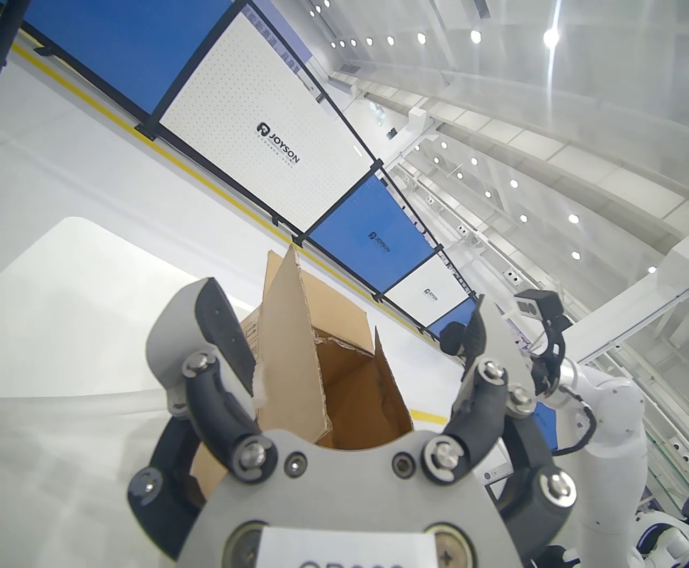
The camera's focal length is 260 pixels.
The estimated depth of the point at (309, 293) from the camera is 0.51 metres.
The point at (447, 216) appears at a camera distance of 8.61 metres.
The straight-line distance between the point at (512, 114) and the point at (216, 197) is 9.03 metres.
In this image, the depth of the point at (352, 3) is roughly 8.19 metres.
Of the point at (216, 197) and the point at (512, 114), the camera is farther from the point at (512, 114).
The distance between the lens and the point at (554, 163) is 6.71 metres.
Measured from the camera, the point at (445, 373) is 4.09 metres away.
